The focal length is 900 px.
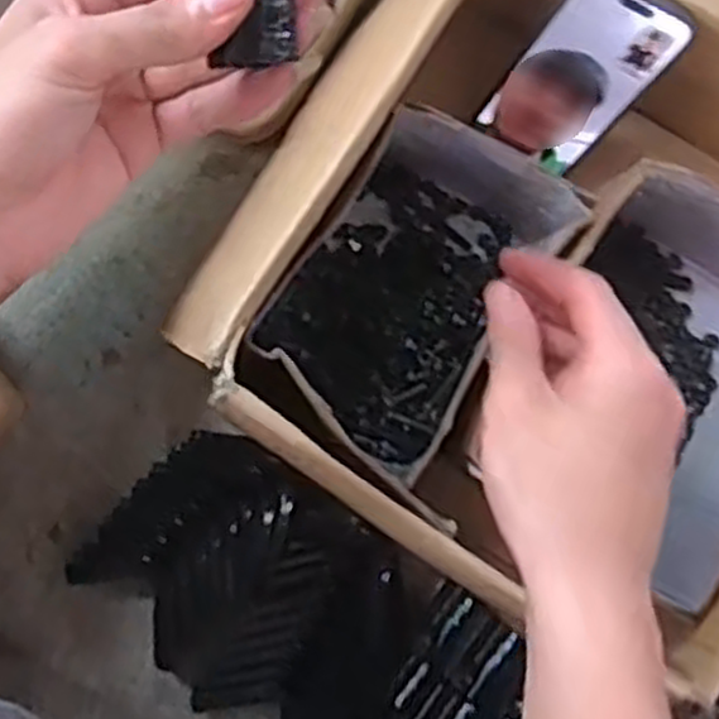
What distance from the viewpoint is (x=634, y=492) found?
0.377m

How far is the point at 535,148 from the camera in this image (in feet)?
1.957

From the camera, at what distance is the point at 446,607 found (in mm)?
612

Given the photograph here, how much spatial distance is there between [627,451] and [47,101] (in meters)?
0.254

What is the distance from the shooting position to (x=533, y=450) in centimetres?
38.0

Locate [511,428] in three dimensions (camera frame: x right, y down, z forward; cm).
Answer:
(5.8, 2.4, 38.6)

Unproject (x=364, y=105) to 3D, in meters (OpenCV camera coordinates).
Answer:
(0.003, -0.139, 0.481)

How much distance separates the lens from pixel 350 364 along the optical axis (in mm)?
561

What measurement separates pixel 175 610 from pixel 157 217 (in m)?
0.241

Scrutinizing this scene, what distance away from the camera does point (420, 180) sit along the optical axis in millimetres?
592

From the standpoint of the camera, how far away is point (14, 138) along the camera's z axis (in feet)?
0.831

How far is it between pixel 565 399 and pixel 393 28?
0.799 feet

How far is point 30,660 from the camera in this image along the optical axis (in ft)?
1.920

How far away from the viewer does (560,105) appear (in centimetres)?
57.0

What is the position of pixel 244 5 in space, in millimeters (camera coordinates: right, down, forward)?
(-35, -108, 260)

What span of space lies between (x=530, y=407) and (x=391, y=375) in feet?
0.648
